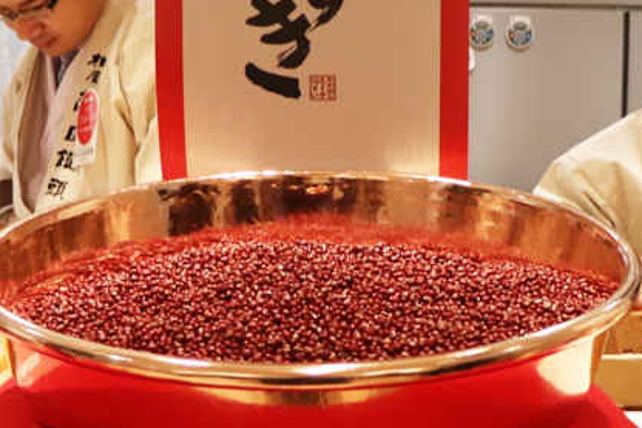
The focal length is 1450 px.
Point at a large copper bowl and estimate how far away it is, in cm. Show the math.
Location: (306, 391)
Edge pixels: (0, 331), (625, 308)
Size in pixels = √((625 - 0)² + (331 - 308)²) = 625 px
True size ≈ 39.3 cm
Depth = focal length × true size / size in pixels = 1450 × 39.3 / 625 = 91.2 cm
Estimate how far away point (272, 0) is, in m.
1.27
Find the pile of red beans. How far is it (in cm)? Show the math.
Location: (303, 294)
Edge pixels: (6, 303), (613, 289)
Size in pixels = √((613 - 6)² + (303 - 289)²) = 607 px
True size ≈ 43.1 cm
Depth = focal length × true size / size in pixels = 1450 × 43.1 / 607 = 103.0 cm
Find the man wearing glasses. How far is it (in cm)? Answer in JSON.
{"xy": [62, 54], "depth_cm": 247.1}
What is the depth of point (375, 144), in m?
1.29
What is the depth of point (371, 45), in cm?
127.6
